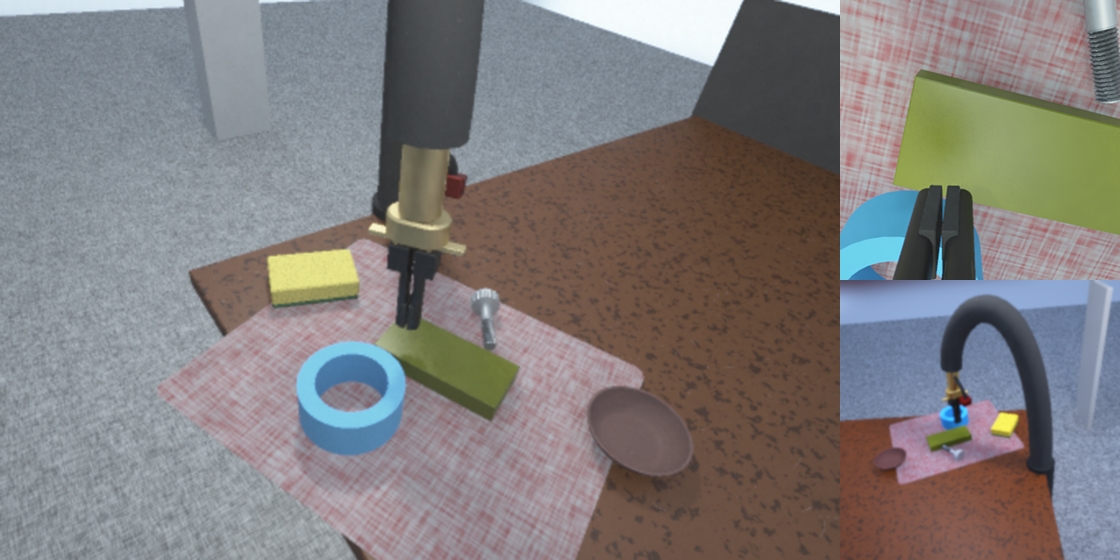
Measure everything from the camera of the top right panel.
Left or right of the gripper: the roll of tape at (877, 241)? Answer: left
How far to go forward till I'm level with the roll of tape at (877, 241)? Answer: 1.6 centimeters
